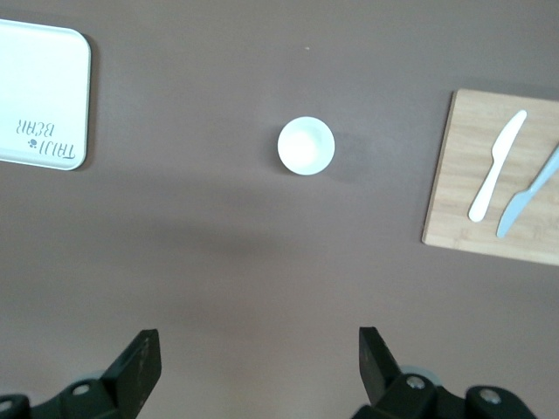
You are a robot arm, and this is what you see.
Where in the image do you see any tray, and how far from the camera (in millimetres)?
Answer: 44,78, 540 mm
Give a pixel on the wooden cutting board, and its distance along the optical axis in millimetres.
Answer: 498,174, 502 mm
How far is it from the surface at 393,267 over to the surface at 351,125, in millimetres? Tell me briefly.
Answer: Roughly 239 mm.
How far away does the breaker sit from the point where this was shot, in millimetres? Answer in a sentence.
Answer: The camera can't see the breaker from here.
